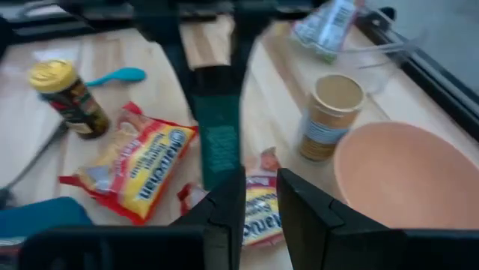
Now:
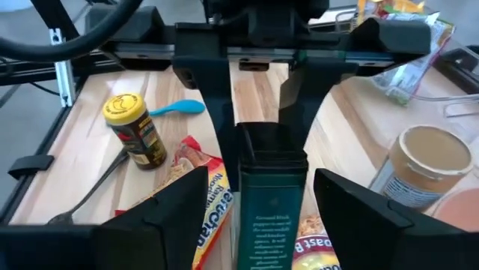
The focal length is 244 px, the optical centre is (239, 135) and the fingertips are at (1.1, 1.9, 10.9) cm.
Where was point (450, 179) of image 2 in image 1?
[348, 115]
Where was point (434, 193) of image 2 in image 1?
[339, 129]
